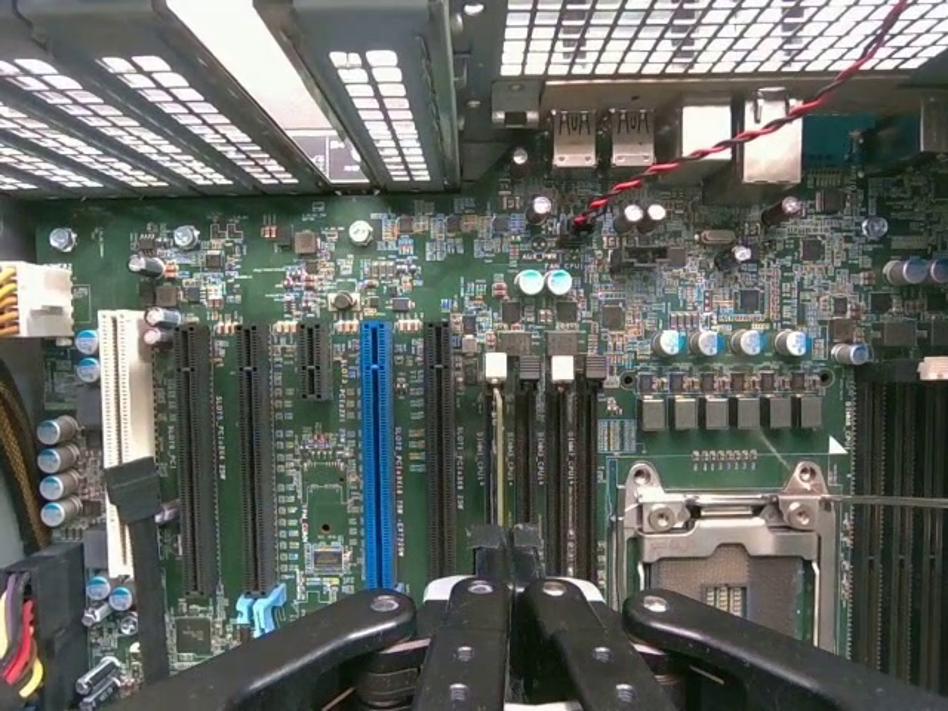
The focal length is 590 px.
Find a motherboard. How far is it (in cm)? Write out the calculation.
Location: (353, 381)
Endpoints: (73, 440), (856, 403)
Size in the image = √((856 - 73)² + (440 - 403)²) = 784 px
True size ≈ 27.0 cm
Depth = focal length × true size / size in the image = 590 × 27.0 / 784 = 20.3 cm
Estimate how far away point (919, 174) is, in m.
0.196
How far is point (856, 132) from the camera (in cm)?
18.9
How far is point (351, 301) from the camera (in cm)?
19.6
